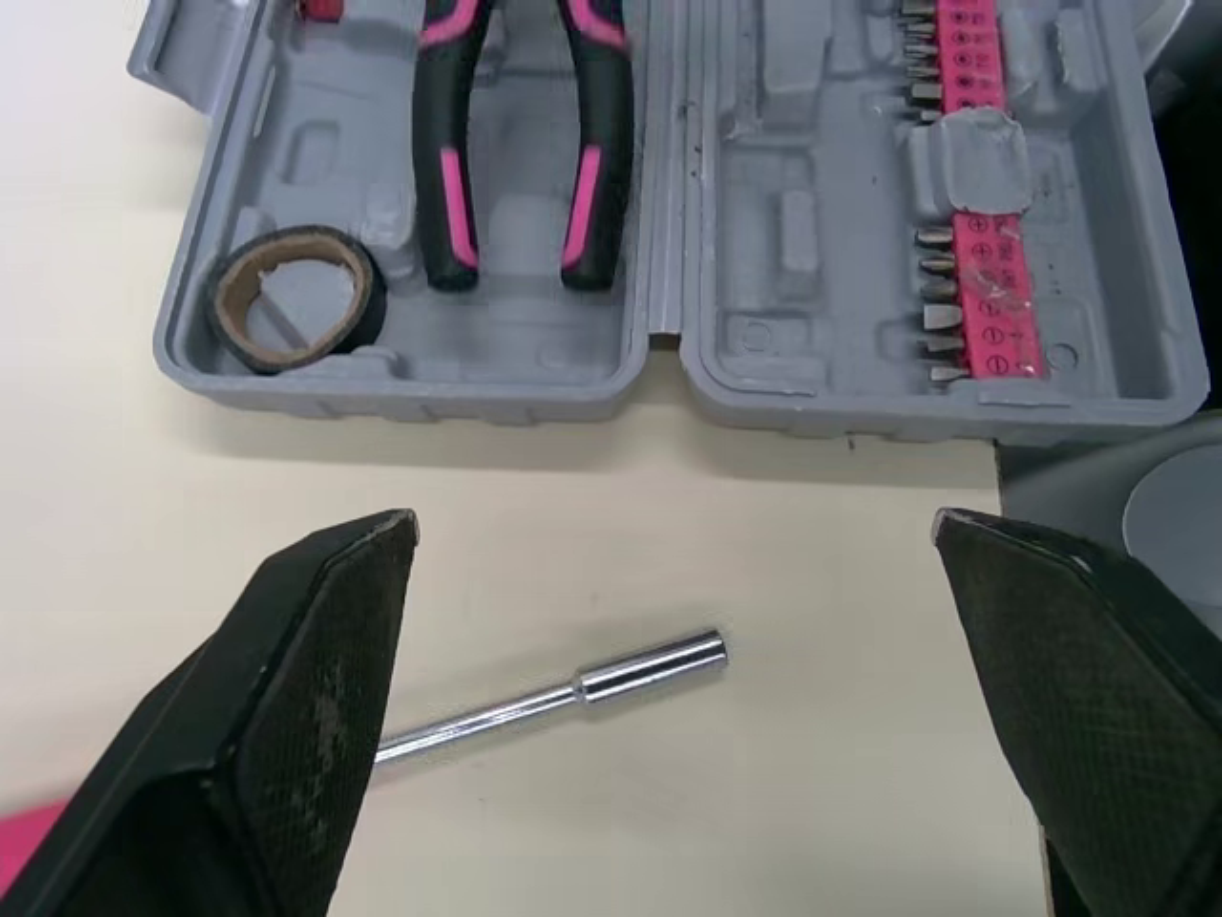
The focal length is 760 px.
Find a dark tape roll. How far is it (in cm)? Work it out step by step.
Location: (235, 281)
Opposite edges: (210, 324), (377, 270)
Size in the image = √((377 − 210)² + (324 − 270)²) = 176 px
Physical size ≈ 4.3 cm
Depth = focal length × physical size / size in the image = 760 × 4.3 / 176 = 18.6 cm
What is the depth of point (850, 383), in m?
0.187
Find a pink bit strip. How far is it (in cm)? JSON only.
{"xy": [592, 157], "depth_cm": 18.4}
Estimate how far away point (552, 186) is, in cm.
21.1
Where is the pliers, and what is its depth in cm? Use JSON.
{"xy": [434, 195], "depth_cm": 18.2}
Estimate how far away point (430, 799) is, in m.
0.167
